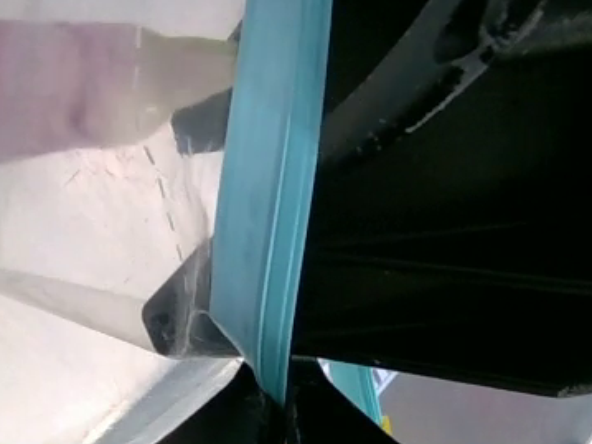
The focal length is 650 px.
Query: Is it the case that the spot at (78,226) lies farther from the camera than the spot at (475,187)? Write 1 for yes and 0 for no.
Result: 1
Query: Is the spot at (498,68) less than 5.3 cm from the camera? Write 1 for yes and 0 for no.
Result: 0
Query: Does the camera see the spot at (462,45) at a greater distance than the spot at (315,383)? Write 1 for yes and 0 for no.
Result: 0
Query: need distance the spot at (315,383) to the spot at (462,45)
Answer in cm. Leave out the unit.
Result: 5.8
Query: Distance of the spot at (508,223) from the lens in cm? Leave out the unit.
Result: 10.9
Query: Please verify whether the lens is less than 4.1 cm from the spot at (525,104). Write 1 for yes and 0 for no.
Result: 0
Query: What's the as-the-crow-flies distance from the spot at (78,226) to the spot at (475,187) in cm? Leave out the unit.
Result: 21.9
